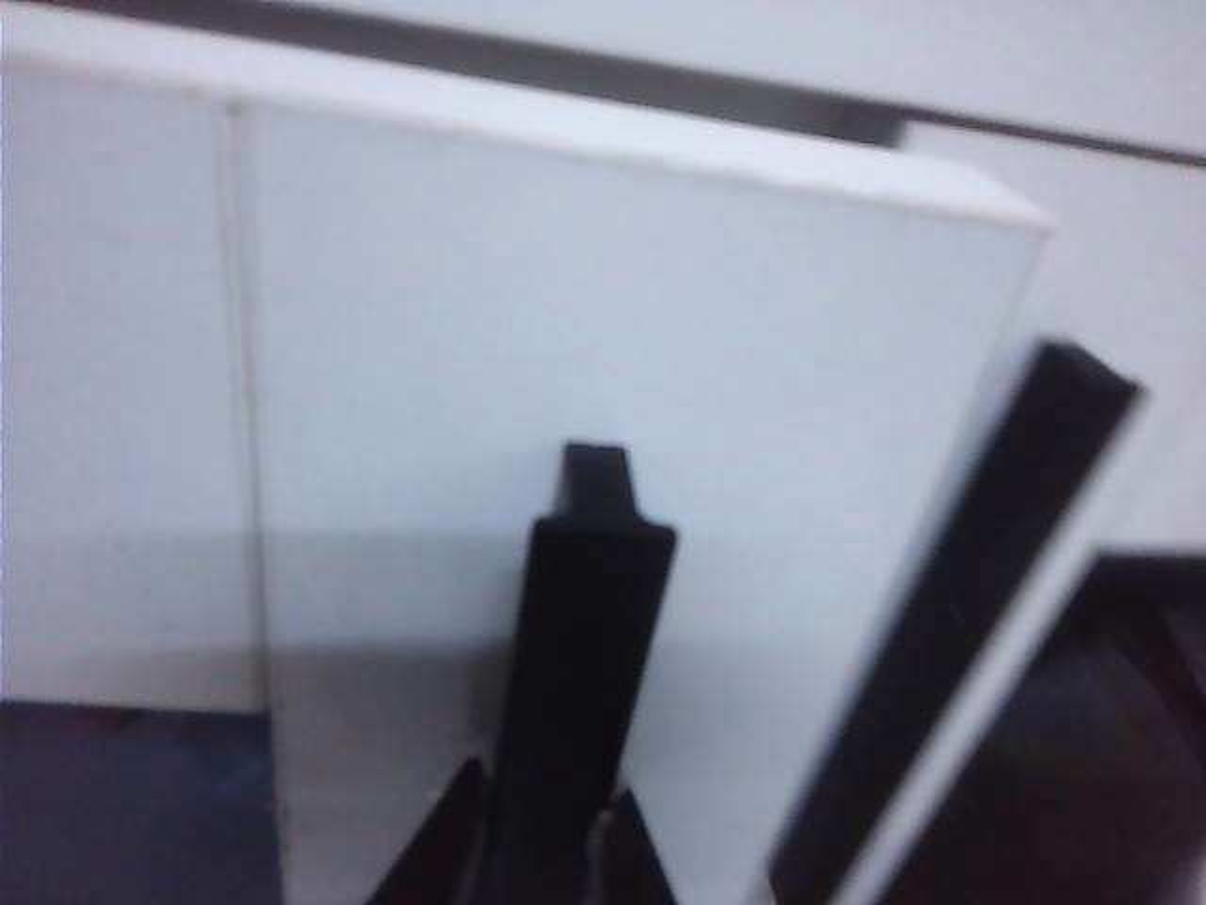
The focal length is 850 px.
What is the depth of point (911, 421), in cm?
8.7
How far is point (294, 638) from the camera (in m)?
0.097
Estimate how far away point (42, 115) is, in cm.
6.4
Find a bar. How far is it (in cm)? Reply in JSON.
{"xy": [588, 625], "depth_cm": 7.8}
